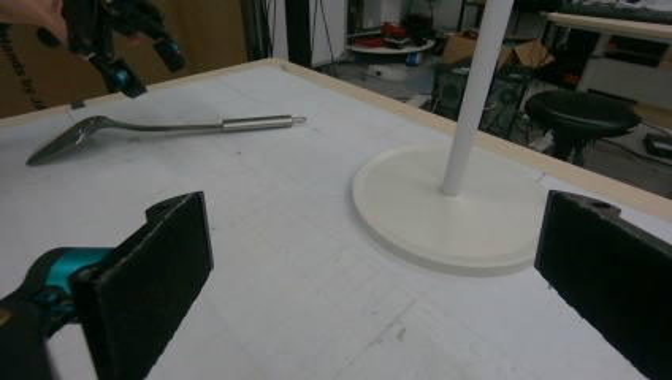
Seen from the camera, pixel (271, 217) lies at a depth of 0.345 meters.
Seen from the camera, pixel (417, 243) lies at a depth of 0.302 meters.
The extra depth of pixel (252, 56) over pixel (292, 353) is 2.004 meters.
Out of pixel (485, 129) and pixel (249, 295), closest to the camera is pixel (249, 295).
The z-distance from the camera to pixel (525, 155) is 0.455 meters.
